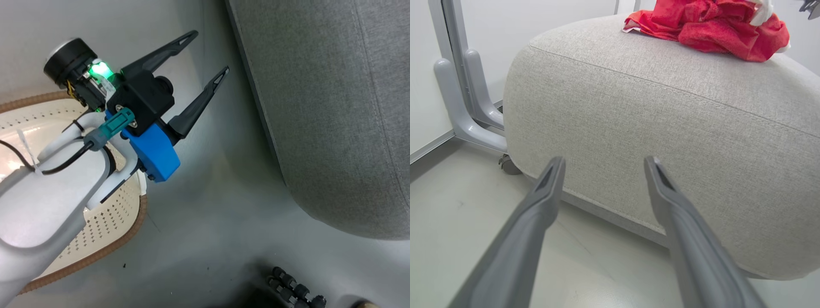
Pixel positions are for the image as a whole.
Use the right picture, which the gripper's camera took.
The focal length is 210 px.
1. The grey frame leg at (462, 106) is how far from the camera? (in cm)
approximately 48.9 centimetres
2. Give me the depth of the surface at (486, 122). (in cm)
approximately 56.2 centimetres
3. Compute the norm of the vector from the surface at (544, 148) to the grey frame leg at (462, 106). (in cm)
approximately 32.2 centimetres
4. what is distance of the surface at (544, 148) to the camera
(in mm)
approximately 328 millimetres
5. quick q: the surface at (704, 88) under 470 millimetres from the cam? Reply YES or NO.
YES
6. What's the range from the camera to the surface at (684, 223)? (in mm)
approximately 63 millimetres
